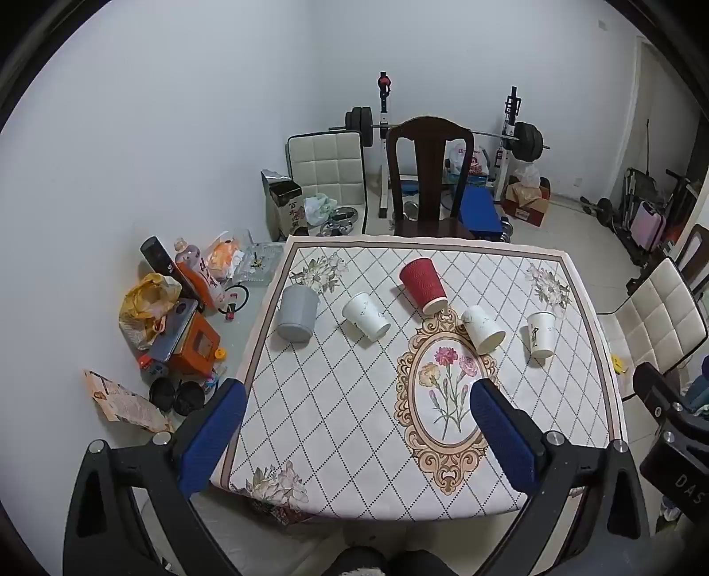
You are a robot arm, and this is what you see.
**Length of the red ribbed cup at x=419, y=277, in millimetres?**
about 125 millimetres

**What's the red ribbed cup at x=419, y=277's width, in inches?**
about 2.9 inches

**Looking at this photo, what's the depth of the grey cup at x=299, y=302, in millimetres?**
about 568 millimetres

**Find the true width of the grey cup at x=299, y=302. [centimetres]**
about 8.2 centimetres

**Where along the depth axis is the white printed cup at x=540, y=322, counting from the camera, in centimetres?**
about 49.6 centimetres

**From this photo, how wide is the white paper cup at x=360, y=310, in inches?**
about 2.3 inches

